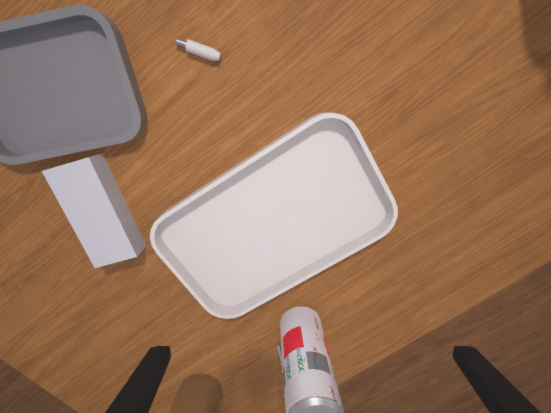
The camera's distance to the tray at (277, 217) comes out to 343mm.
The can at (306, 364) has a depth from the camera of 297mm.
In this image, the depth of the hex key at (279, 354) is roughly 406mm.
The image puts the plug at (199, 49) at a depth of 278mm.
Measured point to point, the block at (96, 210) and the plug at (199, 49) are 190mm apart.
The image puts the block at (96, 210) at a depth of 308mm.
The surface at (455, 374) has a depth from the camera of 1248mm.
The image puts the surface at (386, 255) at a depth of 367mm.
